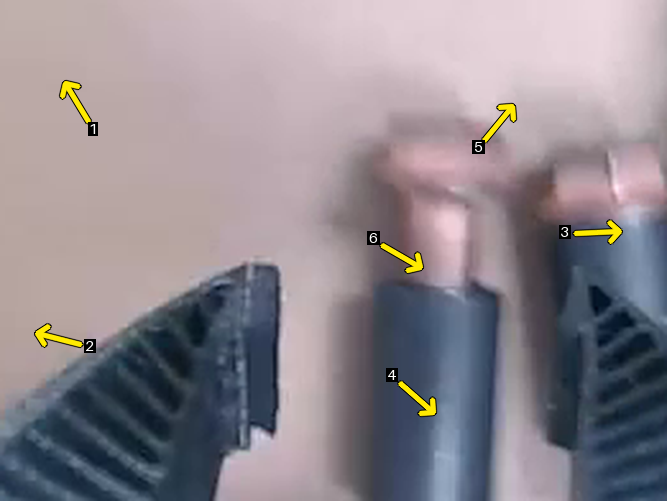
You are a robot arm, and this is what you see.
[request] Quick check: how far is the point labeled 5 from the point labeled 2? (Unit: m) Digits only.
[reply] 0.081
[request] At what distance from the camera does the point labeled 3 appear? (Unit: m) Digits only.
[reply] 0.148
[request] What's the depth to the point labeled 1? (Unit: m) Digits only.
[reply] 0.178
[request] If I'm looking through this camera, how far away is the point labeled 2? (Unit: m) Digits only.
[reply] 0.181
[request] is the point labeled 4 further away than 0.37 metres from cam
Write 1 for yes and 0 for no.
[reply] 0
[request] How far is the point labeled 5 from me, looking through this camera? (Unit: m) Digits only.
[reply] 0.166
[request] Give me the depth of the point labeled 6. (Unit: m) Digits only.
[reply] 0.158
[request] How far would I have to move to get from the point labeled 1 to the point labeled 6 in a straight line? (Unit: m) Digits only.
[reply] 0.063
